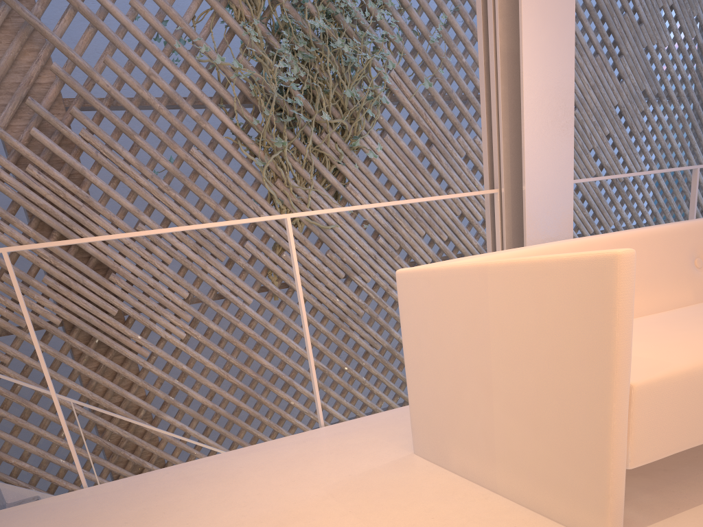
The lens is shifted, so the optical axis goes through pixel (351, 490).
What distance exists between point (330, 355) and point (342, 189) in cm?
79

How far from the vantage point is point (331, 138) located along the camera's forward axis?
2.66 metres

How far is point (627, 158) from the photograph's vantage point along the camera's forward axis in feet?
11.9

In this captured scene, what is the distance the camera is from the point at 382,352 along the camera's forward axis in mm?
3160

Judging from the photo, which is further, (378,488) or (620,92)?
(620,92)

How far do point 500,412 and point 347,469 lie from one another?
1.18ft

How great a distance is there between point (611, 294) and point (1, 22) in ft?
8.32

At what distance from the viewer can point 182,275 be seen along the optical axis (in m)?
2.53

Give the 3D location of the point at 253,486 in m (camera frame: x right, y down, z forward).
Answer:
(-0.19, -0.01, 1.09)

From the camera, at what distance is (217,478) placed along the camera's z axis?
116cm

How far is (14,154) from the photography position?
6.96 feet

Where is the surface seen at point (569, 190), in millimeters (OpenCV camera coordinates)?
(539, -742, 1397)

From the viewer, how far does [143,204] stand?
3613 millimetres

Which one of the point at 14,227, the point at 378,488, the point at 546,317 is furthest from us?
the point at 14,227

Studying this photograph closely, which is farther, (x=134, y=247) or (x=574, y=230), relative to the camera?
(x=574, y=230)

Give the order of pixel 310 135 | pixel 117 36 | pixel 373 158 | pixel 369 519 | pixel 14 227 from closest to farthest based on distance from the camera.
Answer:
pixel 369 519
pixel 117 36
pixel 310 135
pixel 373 158
pixel 14 227

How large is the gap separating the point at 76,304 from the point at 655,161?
3.84 meters

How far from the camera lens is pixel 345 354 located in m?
4.47

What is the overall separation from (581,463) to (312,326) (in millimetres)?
3826

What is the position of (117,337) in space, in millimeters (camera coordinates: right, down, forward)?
(-1000, -651, 2410)

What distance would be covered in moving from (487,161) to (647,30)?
10.4 feet

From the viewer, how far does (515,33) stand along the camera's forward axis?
1305 millimetres

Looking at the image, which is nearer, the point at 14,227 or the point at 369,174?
the point at 369,174
